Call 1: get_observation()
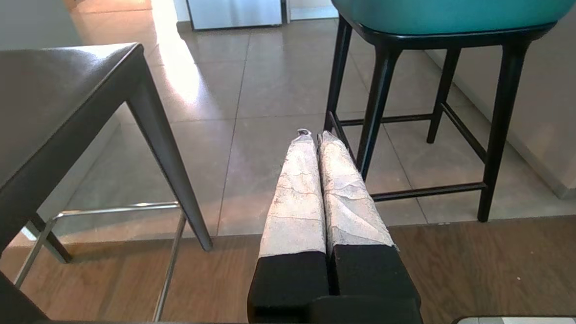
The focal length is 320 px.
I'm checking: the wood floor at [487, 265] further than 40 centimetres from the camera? Yes
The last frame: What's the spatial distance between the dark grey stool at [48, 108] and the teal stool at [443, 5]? 57.2 centimetres
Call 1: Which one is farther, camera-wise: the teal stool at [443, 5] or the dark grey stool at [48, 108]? The teal stool
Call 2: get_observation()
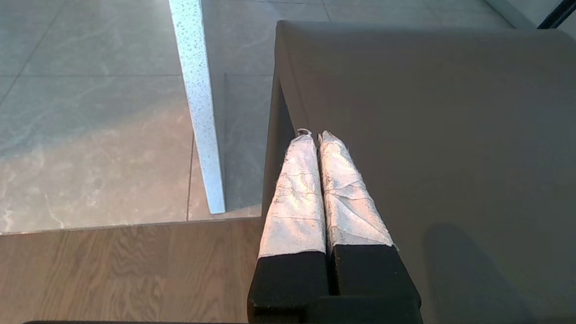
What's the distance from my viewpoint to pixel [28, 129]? 96.5 centimetres
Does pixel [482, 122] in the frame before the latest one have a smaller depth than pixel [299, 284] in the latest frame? No
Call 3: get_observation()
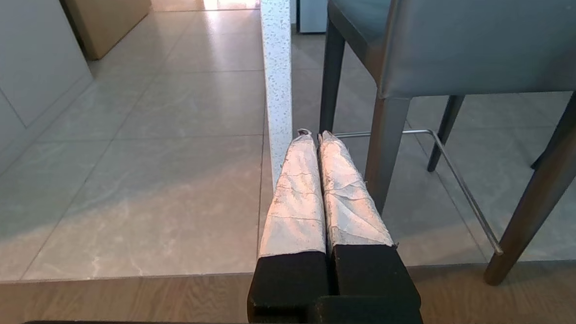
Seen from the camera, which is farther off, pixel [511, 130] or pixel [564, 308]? Pixel [511, 130]
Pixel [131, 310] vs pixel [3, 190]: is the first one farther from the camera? No
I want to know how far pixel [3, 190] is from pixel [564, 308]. 169.0 centimetres
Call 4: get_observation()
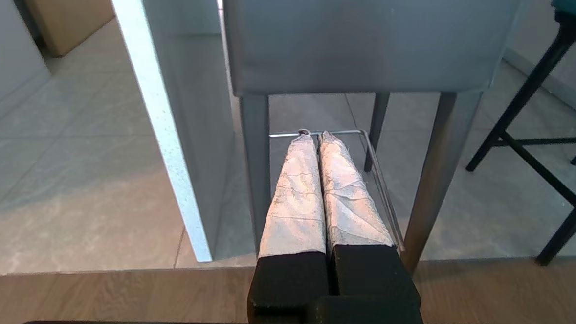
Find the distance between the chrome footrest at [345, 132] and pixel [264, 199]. 78.1 centimetres
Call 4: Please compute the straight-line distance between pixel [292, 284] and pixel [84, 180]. 123.4 centimetres
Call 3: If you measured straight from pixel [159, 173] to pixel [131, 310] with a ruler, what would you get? 49.3 centimetres
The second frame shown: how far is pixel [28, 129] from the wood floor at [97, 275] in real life 55.6 centimetres
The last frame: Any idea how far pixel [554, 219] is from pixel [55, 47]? 251.0 centimetres
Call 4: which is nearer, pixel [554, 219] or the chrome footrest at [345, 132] Pixel [554, 219]
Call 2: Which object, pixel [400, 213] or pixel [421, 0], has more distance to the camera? Pixel [421, 0]
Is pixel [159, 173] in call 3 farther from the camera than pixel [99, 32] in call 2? No
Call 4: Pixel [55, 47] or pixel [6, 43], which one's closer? Pixel [6, 43]
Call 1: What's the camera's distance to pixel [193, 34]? 221.7 centimetres
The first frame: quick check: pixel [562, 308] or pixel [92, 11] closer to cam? Pixel [562, 308]
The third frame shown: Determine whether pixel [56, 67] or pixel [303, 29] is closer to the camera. Pixel [56, 67]
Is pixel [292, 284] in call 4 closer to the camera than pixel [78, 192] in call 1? Yes
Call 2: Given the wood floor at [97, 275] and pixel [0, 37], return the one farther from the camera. Pixel [0, 37]
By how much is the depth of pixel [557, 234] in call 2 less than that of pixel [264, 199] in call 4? 34.7 centimetres
